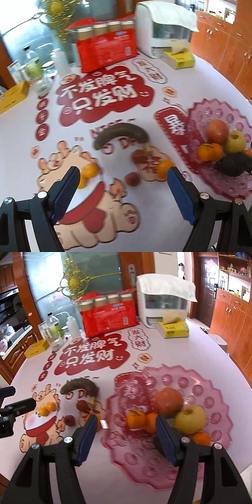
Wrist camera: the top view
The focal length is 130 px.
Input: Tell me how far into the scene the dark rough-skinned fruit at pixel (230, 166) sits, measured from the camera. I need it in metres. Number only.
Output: 0.224
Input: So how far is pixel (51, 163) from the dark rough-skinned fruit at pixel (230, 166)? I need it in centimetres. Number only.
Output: 43.9
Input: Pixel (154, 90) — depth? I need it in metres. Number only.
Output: 0.432
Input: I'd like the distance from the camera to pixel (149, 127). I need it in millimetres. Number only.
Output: 345
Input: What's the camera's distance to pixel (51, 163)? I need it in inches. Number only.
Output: 11.2
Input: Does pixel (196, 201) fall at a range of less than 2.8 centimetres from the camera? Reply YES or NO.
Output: NO
